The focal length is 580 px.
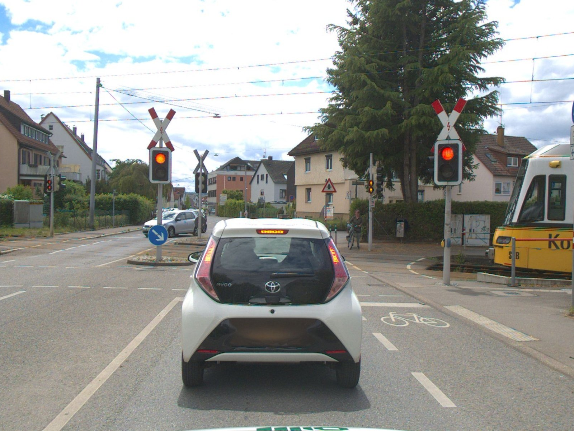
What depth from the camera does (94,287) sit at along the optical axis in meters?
11.7

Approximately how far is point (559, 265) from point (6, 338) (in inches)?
545

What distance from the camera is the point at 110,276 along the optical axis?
13648 mm

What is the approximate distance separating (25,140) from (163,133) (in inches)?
1737

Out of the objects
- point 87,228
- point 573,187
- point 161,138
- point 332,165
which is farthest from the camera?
point 332,165

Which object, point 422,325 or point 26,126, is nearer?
point 422,325

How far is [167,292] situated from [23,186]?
39.9 m

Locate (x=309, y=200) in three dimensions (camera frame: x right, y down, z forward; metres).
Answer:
(2.15, -1.37, 57.01)

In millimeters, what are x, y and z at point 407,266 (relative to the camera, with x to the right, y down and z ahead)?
(4027, 1630, 19554)

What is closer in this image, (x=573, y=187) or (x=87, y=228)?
(x=573, y=187)

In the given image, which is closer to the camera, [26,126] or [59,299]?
[59,299]

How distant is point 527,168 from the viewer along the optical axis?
16087 mm

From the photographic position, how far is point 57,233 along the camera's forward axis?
32354 millimetres

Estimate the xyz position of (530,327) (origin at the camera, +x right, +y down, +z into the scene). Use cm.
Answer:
(344, 150, 828)

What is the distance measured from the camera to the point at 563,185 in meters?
15.7

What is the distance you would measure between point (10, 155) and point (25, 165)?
2.72 metres

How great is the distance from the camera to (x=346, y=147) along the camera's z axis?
28.1m

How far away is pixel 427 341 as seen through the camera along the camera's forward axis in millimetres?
7355

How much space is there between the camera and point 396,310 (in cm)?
977

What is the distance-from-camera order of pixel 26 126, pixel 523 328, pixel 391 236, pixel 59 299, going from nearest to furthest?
pixel 523 328 → pixel 59 299 → pixel 391 236 → pixel 26 126

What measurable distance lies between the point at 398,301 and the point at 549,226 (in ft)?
23.1

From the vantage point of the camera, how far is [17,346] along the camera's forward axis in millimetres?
6497

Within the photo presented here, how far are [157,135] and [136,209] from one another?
128ft
